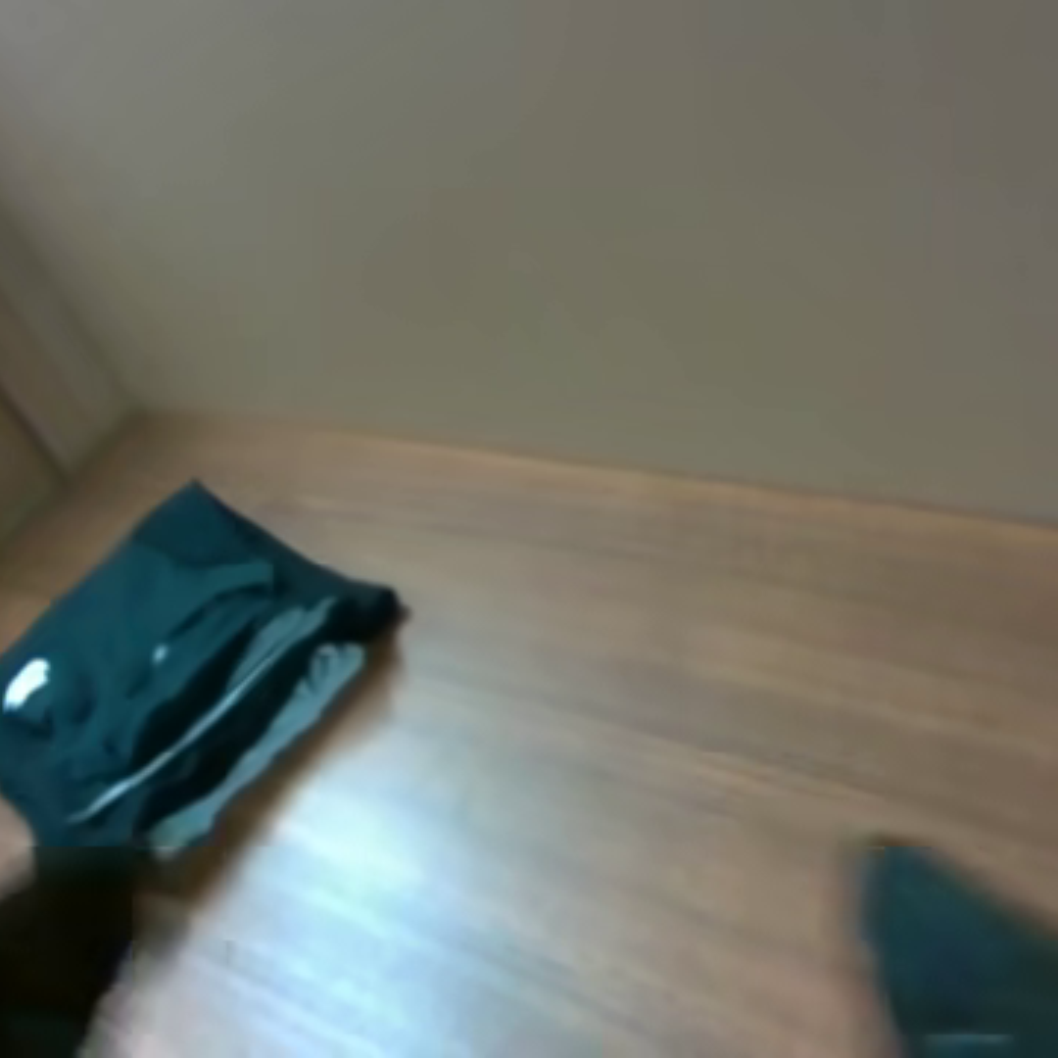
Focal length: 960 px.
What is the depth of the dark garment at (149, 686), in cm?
65.4
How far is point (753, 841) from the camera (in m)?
0.53
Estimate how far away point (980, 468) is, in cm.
61.5
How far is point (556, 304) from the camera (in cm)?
68.6
